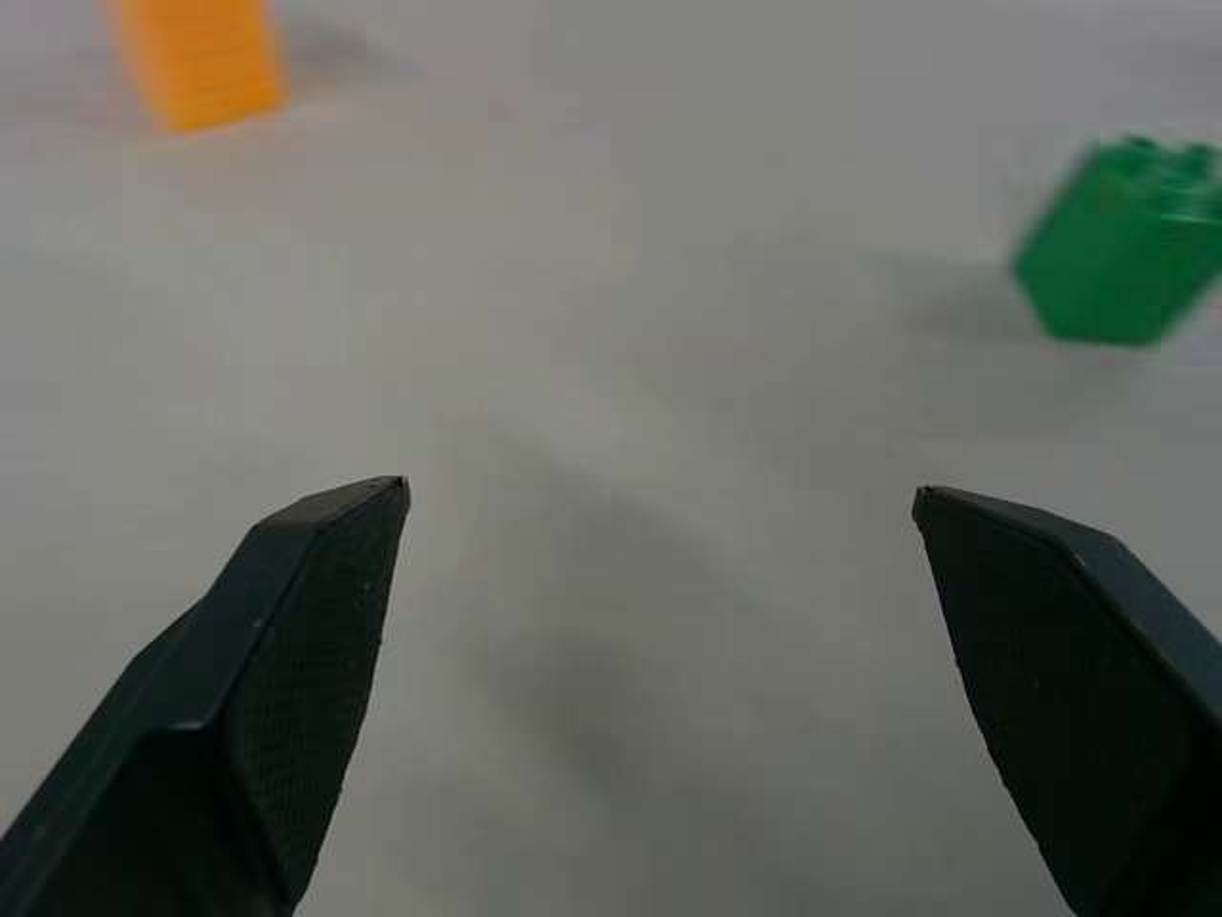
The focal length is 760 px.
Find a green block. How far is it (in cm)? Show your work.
Pixel: (1121, 243)
Edges: (1116, 140), (1116, 344)
Size in the image = 344 - 140 = 204 px
Real size ~ 5.0 cm
Depth = focal length * real size / size in the image = 760 * 5.0 / 204 = 18.6 cm
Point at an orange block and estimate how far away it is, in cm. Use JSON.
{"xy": [197, 63], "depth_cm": 20.4}
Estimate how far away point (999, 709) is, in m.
0.079
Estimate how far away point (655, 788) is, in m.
0.103
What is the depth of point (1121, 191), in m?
0.176
